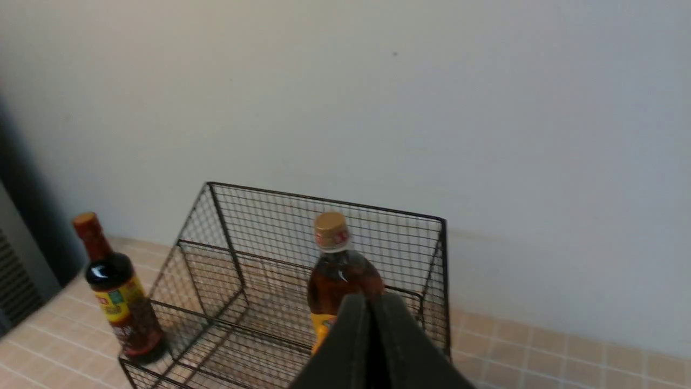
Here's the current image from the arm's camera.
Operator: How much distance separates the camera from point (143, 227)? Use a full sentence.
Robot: Along the camera's viewing axis, point (143, 227) is 40.1 inches out.
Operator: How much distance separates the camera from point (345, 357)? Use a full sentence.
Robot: Along the camera's viewing axis, point (345, 357) is 3.4 inches out.
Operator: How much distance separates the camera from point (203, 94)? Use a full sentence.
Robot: Along the camera's viewing axis, point (203, 94) is 30.2 inches out.
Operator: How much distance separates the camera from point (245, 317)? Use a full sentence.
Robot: Along the camera's viewing axis, point (245, 317) is 33.4 inches out.
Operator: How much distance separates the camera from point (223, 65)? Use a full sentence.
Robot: Along the camera's viewing axis, point (223, 65) is 28.4 inches out.
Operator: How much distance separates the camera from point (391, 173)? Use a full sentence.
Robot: Along the camera's viewing axis, point (391, 173) is 27.7 inches out.
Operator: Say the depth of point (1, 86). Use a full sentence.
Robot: Judging by eye, point (1, 86) is 38.1 inches from the camera.
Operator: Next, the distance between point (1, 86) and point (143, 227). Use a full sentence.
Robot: The direct distance between point (1, 86) and point (143, 227) works out to 15.2 inches.
